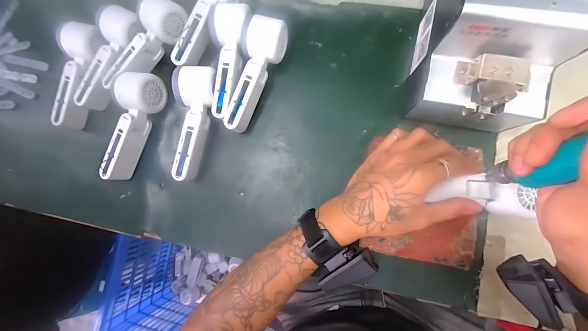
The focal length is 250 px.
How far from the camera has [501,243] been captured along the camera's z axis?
0.323 meters

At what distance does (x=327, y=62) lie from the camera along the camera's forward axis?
38.3cm

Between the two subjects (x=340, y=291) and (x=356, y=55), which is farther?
(x=340, y=291)

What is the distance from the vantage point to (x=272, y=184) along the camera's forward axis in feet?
1.231

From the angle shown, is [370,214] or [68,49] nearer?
[370,214]

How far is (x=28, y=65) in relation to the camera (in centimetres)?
44.1

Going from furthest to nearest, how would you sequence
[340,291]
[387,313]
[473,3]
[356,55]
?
[340,291] > [387,313] > [356,55] > [473,3]

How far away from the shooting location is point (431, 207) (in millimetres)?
268

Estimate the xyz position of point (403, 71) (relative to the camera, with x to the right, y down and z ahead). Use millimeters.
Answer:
(161, -138, 367)

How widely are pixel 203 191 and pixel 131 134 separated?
132 millimetres

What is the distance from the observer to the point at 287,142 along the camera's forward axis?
37.9 centimetres

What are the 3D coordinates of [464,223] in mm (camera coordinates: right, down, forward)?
(202, 68, 297)

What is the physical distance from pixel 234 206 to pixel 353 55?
0.289 m

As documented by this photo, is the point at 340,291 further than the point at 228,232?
Yes

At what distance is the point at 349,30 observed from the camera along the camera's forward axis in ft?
1.233

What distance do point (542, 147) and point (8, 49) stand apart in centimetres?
75.0

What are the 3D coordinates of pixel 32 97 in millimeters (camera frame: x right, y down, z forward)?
(-443, -115, 426)

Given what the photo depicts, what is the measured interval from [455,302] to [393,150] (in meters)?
0.224

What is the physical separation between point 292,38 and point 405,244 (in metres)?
0.335

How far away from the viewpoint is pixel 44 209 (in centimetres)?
39.5

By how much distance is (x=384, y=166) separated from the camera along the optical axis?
27.2 cm

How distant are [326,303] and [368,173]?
310 millimetres

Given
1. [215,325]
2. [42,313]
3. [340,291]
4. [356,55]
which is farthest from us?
[42,313]
